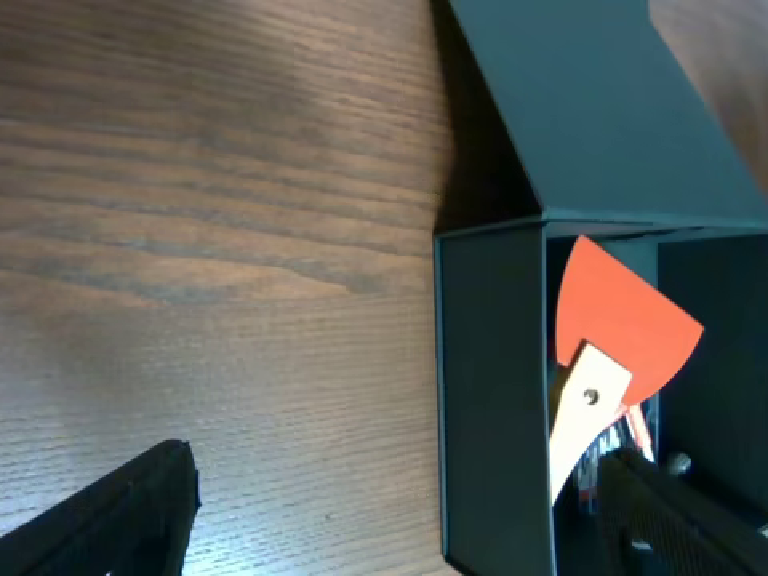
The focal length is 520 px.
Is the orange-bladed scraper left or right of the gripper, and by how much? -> Should be 129 mm to the right.
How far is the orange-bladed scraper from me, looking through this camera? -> It's about 295 mm away.
